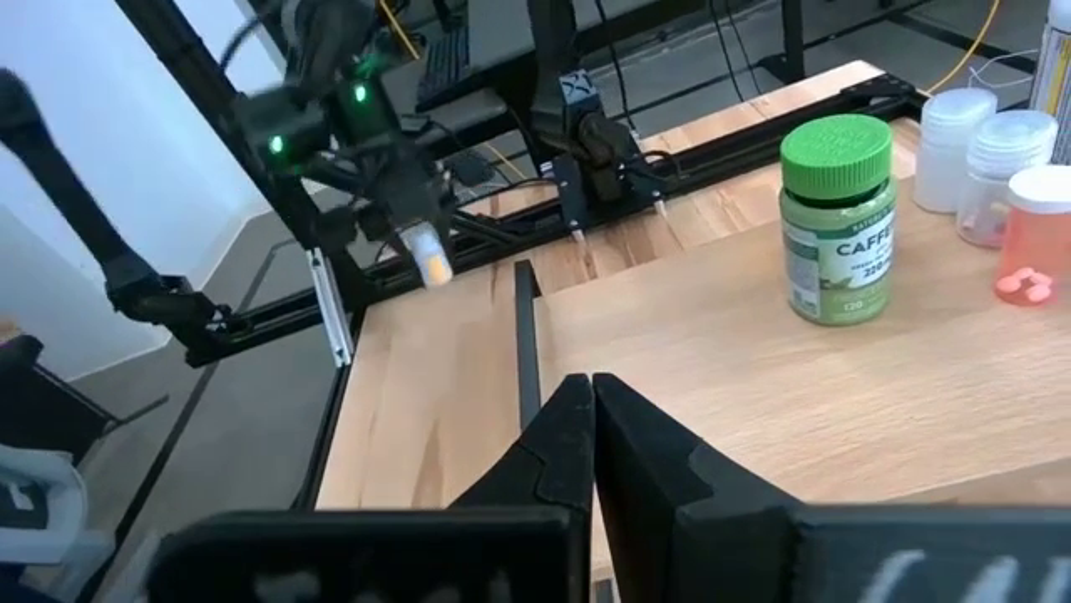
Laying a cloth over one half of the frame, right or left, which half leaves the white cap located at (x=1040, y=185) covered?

Right

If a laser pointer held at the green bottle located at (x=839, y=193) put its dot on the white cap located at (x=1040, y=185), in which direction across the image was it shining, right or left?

Right

